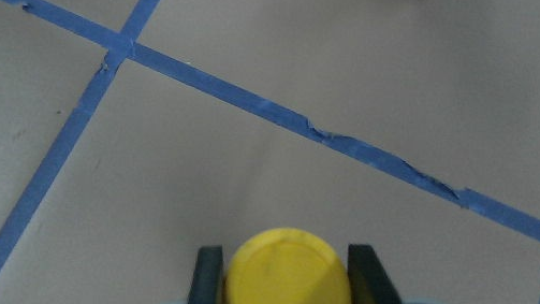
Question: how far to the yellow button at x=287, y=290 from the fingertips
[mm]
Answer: Roughly 13 mm.

